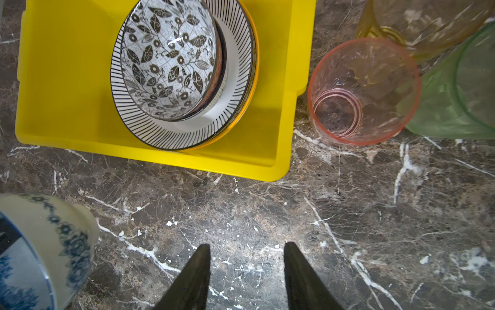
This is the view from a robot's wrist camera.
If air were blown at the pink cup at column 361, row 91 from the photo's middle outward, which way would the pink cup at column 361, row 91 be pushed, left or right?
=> Right
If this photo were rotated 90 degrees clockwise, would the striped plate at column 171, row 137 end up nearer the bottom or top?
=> Top
